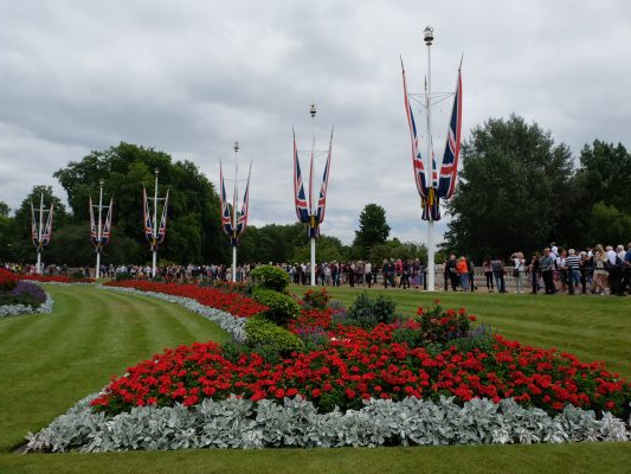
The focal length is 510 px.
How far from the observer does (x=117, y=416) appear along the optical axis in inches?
238

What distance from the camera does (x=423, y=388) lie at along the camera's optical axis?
670 cm

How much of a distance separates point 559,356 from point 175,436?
6114mm

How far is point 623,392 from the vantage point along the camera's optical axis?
21.6 ft

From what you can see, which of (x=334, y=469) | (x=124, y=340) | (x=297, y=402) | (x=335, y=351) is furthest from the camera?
(x=124, y=340)

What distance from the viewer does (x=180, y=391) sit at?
6408mm

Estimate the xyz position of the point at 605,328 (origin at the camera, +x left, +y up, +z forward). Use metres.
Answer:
(-6.29, -1.99, 11.09)

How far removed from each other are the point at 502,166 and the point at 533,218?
5001 millimetres

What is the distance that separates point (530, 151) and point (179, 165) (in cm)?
4740

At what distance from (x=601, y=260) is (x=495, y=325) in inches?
229

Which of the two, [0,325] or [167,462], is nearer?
[167,462]

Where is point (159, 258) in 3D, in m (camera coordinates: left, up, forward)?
(19.46, -2.73, 64.38)

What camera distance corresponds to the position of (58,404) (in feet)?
25.3

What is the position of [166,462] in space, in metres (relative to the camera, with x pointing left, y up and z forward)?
(1.52, -2.30, 5.28)

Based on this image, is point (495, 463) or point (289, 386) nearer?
point (495, 463)

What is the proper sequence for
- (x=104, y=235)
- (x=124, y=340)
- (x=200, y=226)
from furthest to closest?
(x=200, y=226)
(x=104, y=235)
(x=124, y=340)

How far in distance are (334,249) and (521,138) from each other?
31900mm

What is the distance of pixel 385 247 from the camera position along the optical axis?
203ft

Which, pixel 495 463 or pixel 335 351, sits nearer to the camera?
pixel 495 463

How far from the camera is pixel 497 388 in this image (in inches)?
260

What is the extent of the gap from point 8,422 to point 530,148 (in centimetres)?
4612

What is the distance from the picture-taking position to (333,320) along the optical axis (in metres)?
12.0

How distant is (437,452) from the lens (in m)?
5.44
